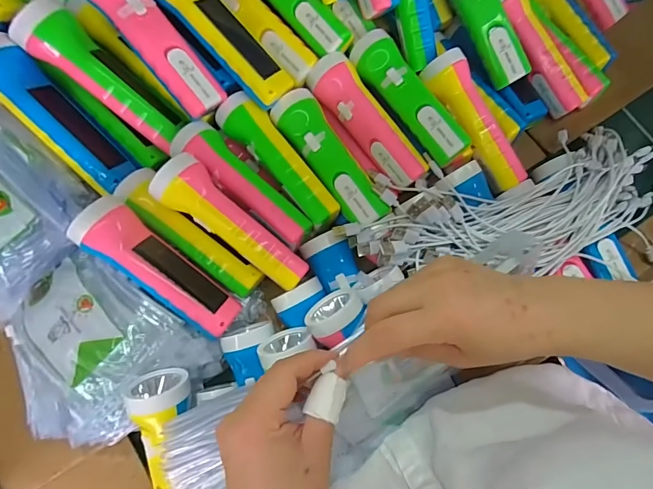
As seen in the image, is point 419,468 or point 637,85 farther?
point 637,85

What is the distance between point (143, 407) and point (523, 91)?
0.524m

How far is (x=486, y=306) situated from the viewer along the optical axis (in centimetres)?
24.4

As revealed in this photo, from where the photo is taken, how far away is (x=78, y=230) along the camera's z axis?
0.379 metres

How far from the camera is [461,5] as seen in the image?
425 millimetres

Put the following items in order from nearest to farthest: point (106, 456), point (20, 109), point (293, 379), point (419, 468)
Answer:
1. point (293, 379)
2. point (419, 468)
3. point (20, 109)
4. point (106, 456)

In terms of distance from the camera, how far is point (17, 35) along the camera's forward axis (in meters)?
0.376

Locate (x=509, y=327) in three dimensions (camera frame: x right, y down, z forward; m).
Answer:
(0.116, 0.052, 0.244)

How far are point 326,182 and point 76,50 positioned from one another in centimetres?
25.0

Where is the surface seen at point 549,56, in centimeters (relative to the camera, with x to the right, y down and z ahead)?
(25.4, -21.5, 43.8)

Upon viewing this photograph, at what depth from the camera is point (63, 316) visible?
40.5cm

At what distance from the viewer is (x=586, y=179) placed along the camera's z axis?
0.407 m

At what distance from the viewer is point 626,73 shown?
1.666ft

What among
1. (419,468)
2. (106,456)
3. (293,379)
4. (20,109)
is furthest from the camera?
(106,456)

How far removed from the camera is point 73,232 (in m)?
0.379

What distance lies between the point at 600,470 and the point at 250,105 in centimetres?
41.2

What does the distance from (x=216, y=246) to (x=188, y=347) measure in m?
0.101

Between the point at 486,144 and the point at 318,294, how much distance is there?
24.2 centimetres

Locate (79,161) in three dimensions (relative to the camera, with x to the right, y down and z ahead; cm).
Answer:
(-23.2, -7.9, 40.3)

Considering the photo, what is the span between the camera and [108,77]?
0.393 metres

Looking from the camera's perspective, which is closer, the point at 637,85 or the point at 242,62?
the point at 242,62

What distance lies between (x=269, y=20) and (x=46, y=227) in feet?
0.988
